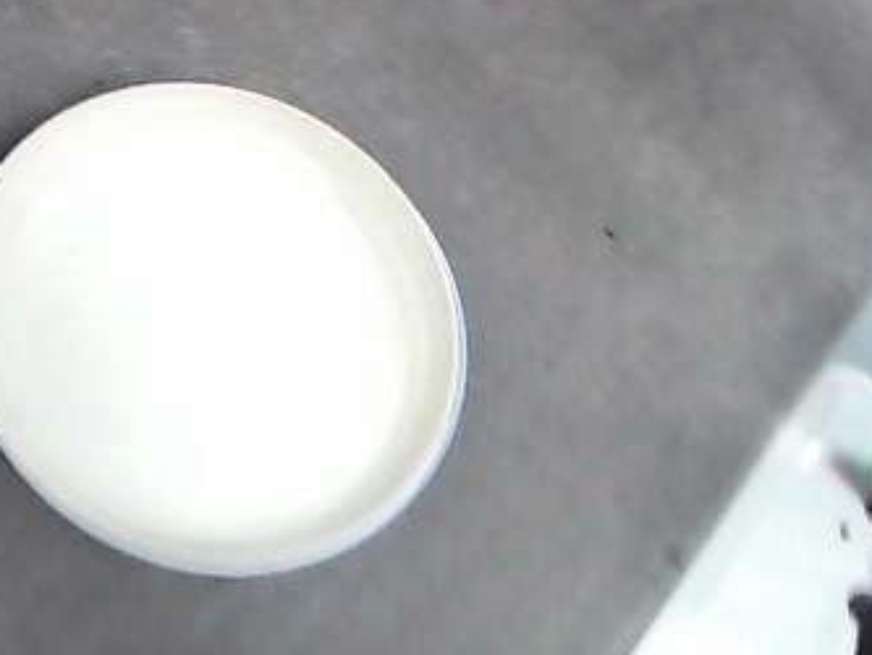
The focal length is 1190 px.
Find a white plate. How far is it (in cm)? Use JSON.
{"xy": [208, 307], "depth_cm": 49.4}
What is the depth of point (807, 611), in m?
0.555
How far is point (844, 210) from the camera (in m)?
0.646
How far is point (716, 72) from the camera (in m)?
0.644
